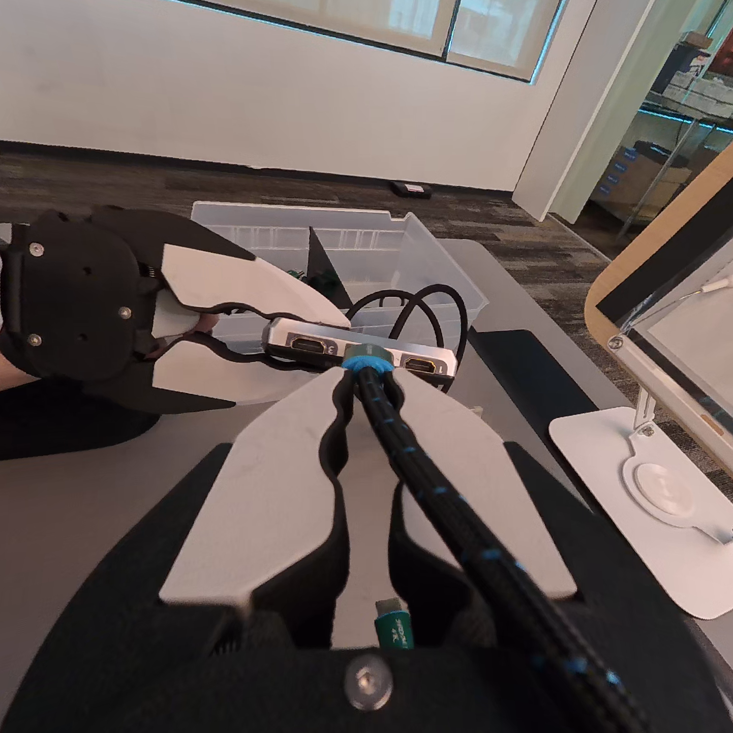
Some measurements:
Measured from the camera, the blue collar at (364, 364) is 14 cm away.
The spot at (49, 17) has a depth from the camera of 201 cm.
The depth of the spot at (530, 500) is 8 cm.
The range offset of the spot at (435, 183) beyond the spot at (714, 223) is 284 cm.
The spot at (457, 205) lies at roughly 313 cm from the camera.
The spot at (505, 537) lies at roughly 7 cm from the camera.
